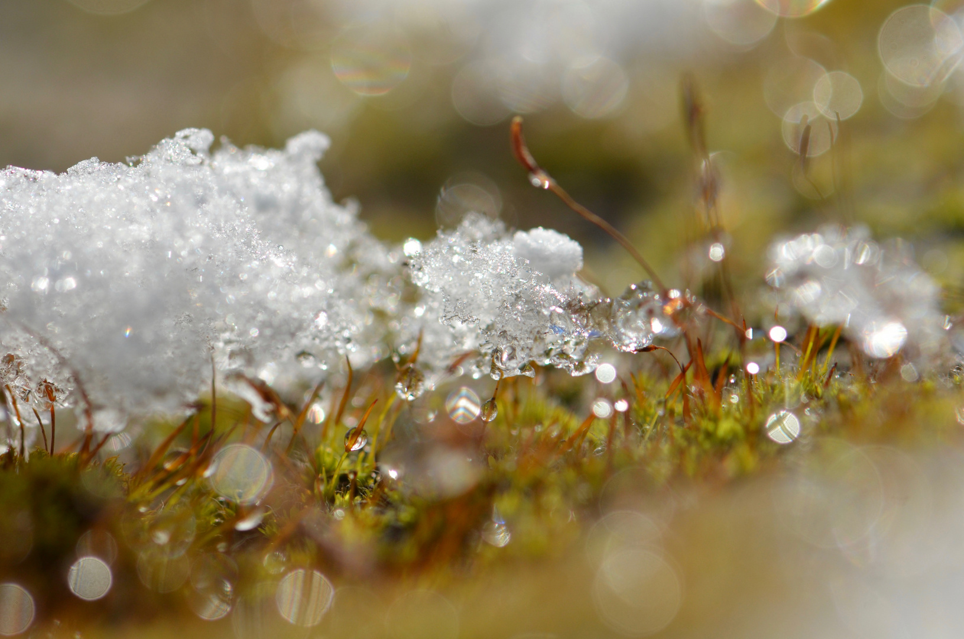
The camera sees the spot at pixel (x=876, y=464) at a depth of 1.6 inches.
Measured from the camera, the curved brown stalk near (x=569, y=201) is 2.2 inches away.
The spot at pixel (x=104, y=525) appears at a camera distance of 1.6 inches.
